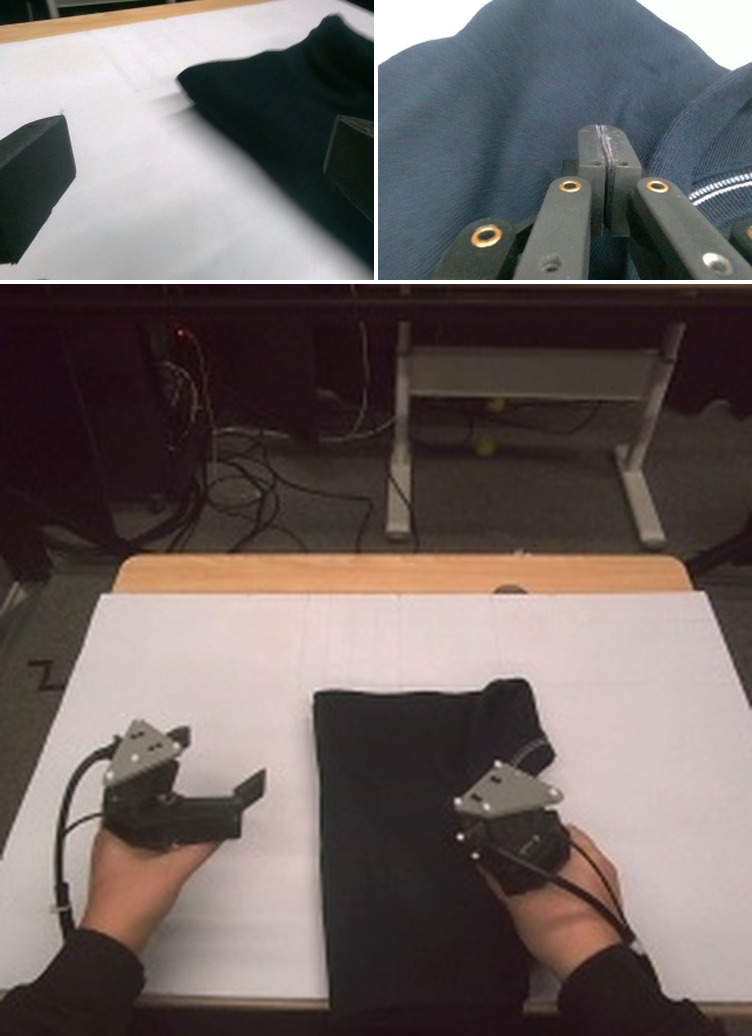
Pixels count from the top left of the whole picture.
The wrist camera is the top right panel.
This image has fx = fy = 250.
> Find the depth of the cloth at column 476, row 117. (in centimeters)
16.2cm
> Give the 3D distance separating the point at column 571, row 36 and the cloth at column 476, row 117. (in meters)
0.093m
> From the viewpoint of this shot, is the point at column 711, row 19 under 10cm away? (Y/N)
N
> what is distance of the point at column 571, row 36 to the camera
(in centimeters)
19.2cm
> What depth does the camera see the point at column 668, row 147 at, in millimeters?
149mm
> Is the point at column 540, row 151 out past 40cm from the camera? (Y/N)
N
